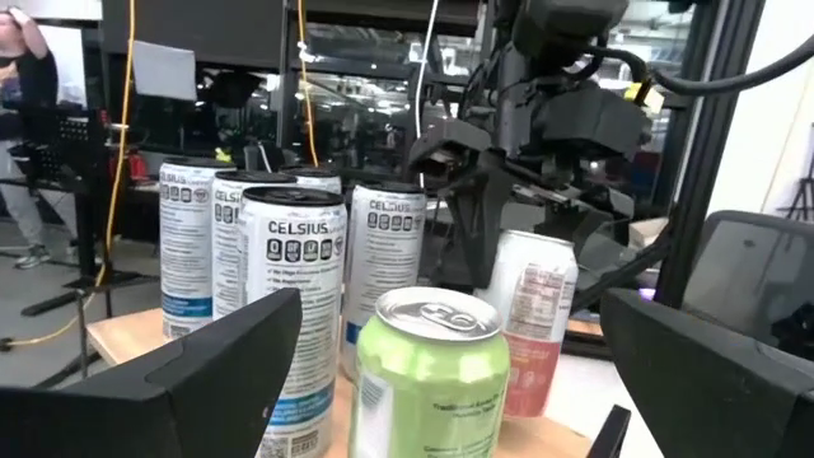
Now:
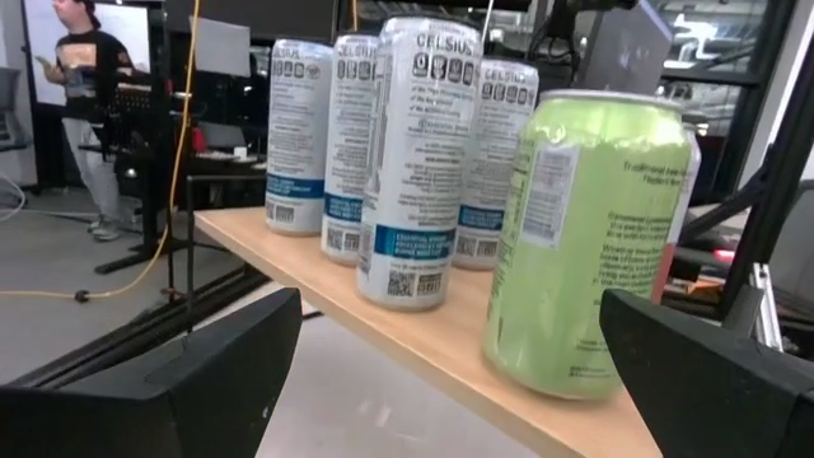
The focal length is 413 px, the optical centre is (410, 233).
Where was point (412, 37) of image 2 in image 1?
[264, 223]
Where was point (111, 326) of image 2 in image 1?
[39, 376]
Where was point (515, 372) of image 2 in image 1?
out of view
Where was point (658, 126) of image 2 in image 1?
[468, 365]
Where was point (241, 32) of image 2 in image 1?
[184, 56]
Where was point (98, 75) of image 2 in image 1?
[23, 107]
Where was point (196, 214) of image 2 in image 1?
[90, 328]
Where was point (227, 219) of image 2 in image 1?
[118, 331]
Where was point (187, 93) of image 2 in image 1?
[124, 125]
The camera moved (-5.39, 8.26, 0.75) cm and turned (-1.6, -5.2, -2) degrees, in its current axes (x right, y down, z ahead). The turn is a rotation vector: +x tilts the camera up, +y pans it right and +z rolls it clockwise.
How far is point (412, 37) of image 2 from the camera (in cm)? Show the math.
Same point in image 1: (264, 223)
Lens distortion: small
Corrected for the turn = (264, 223) rotated by (1.6, 5.2, 2) degrees = (305, 208)
Shift in y = 208 - 37 = 171 px
Pixels from centre = 208 - 233 = -25 px
Depth = (focal length * move down - pixels from centre * move ahead) / shift = (413 * 8.26 - (-25) * 0.75) / 171 = (3411.38 - (-18.75)) / 171 = 3430.13 / 171 = 20.1 cm
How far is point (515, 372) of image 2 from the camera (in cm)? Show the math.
Same point in image 1: out of view, so can't triangulate
Depth ~ 17.3 cm
